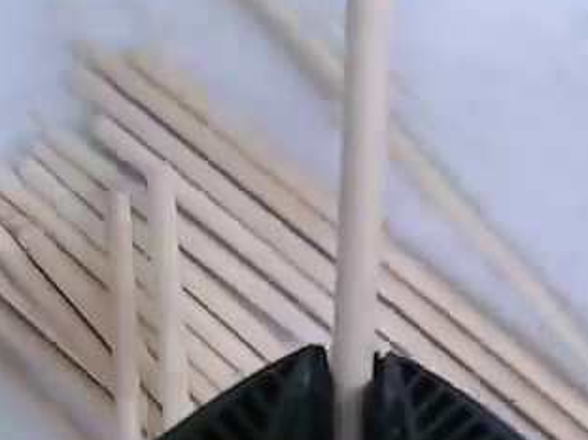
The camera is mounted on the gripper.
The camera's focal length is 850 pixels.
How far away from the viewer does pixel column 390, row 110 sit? Close to 19.1 cm.
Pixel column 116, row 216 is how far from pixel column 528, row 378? Roughly 9.9 cm.
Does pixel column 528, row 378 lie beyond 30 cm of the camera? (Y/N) N
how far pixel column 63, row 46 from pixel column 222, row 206 I get 4.9 cm.
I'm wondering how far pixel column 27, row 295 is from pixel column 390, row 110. That's roughly 8.9 cm.
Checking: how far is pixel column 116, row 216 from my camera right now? It's roughly 19.2 cm from the lens.
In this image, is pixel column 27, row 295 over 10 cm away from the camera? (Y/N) Y
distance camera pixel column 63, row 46 It's roughly 19.4 cm from the lens.
